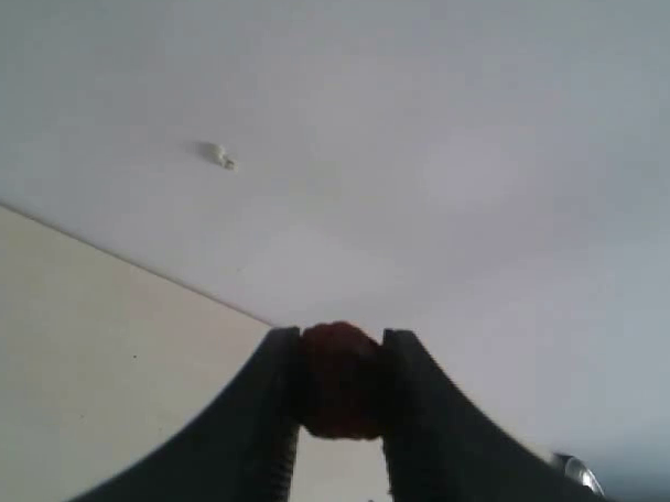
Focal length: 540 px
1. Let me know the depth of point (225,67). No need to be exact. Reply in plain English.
From the viewpoint of this photo, point (225,67) is 249 mm away.
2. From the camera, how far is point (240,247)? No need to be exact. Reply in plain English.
From where the picture was taken, point (240,247) is about 371 mm away.
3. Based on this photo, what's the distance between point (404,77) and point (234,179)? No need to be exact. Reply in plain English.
The straight-line distance between point (404,77) and point (234,179) is 117 mm.
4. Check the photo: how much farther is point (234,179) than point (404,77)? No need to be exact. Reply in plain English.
Point (234,179) is farther from the camera than point (404,77) by 58 mm.
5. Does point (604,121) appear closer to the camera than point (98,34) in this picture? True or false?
false
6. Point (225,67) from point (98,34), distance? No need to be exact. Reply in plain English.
Point (225,67) and point (98,34) sit about 54 mm from each other.
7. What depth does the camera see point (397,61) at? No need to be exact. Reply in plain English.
The depth of point (397,61) is 248 mm.
